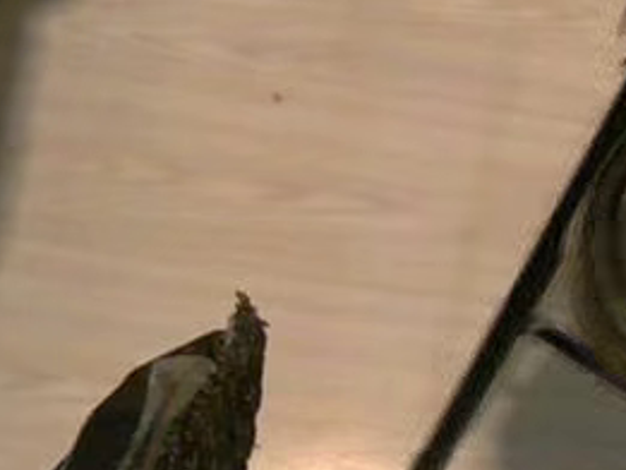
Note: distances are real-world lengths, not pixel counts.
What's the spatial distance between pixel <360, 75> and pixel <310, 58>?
0.047 m
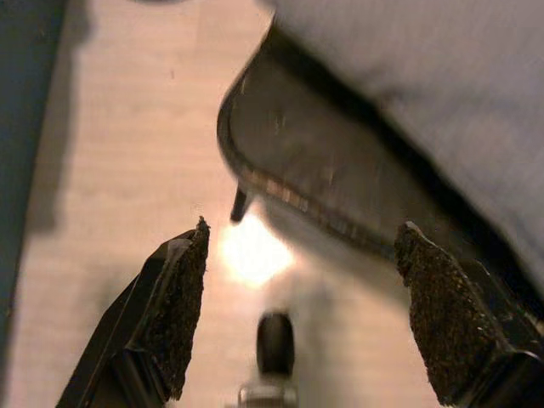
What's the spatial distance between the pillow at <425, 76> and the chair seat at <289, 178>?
0.124 m
